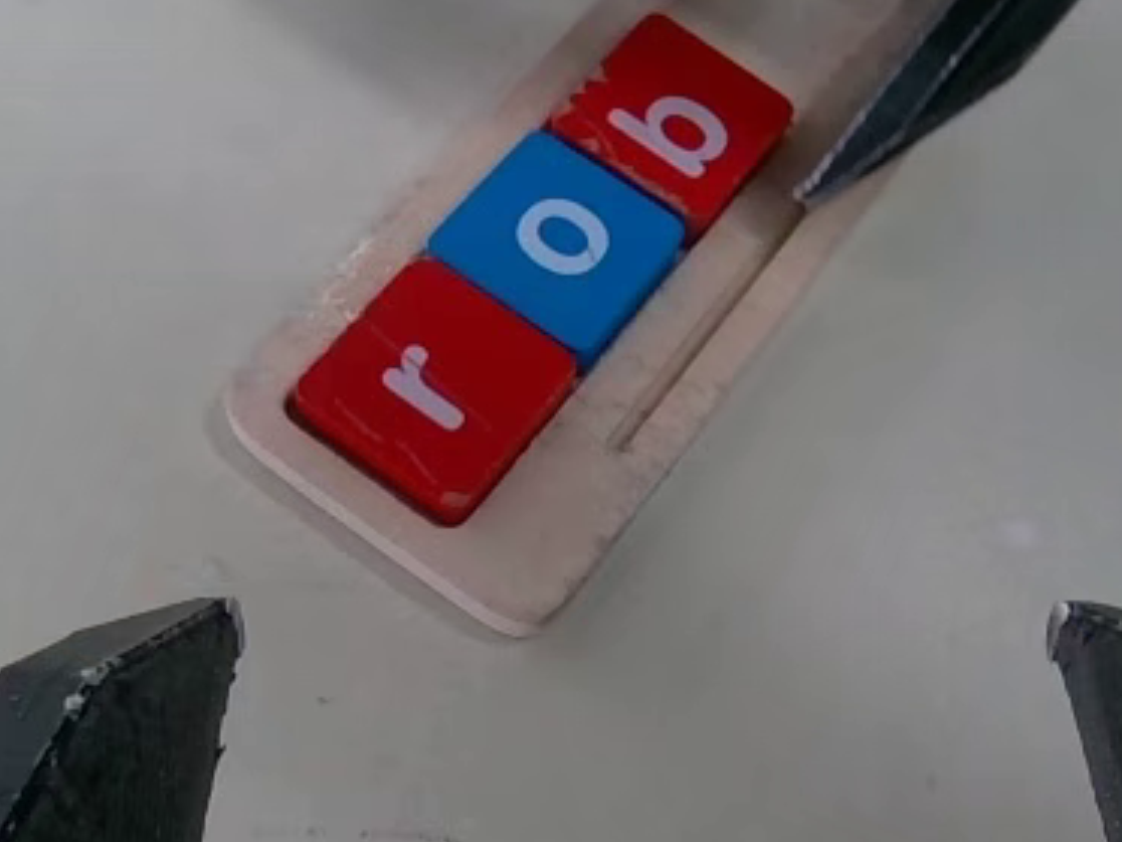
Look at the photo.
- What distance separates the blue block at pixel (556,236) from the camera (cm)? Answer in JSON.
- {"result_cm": 18.7}
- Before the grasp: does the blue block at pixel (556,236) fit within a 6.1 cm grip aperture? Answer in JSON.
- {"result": true}
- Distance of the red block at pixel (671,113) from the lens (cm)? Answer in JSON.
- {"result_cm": 19.8}
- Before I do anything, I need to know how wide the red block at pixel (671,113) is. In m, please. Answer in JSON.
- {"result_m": 0.032}
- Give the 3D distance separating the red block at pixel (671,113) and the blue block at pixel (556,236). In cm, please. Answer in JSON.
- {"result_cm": 3.3}
